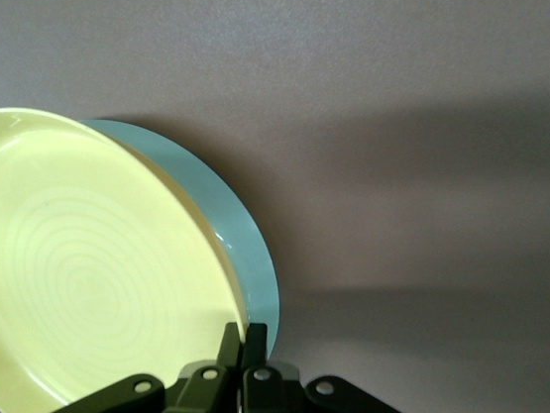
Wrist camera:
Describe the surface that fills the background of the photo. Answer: It is a plain, smooth grey surface with soft shadows on it.
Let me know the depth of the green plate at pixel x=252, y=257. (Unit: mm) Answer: 177 millimeters
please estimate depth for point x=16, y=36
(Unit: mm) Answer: 182 millimeters
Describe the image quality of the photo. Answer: Slightly soft and grainy
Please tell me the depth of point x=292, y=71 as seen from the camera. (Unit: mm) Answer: 154 millimeters
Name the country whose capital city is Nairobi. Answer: Kenya
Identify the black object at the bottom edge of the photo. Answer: It is a gripper with two fingers.
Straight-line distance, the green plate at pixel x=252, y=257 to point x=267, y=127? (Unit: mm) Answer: 59 millimeters
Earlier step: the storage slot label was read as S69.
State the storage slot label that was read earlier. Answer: S69
